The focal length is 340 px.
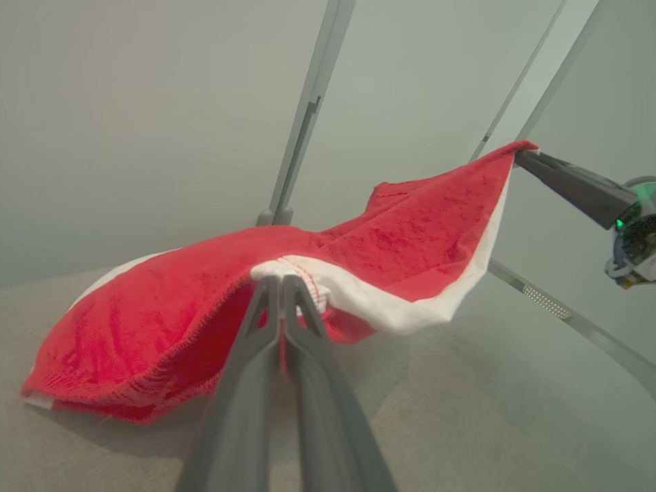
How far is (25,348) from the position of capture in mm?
205

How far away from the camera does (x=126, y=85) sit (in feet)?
1.375

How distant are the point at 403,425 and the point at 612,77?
111.2 cm

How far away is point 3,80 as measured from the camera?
1.058 ft

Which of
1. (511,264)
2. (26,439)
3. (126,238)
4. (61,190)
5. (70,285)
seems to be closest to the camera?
(26,439)

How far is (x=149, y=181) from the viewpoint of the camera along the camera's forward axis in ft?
1.696

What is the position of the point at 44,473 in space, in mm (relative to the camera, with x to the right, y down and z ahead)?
(-150, 121, 151)

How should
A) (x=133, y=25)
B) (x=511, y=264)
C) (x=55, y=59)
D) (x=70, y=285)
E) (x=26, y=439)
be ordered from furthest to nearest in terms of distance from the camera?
(x=511, y=264), (x=133, y=25), (x=55, y=59), (x=70, y=285), (x=26, y=439)

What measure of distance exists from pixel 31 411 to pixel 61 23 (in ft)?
1.314

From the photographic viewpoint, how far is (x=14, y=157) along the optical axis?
36.4 centimetres

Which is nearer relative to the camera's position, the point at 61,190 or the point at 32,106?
the point at 32,106

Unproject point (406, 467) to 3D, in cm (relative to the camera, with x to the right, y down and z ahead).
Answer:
(5.8, 16.2, 24.4)

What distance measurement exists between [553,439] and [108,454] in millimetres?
398

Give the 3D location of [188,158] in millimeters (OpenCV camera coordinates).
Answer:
(-232, -147, 543)

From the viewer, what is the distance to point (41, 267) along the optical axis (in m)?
0.475

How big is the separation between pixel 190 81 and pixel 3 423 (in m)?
0.462

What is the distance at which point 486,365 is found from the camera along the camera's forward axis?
40.6 centimetres

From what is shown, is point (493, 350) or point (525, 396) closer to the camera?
point (525, 396)

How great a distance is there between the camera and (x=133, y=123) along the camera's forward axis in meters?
0.453

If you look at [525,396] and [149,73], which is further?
[149,73]

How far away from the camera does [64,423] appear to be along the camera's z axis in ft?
0.573

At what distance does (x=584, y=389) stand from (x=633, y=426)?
0.066 meters
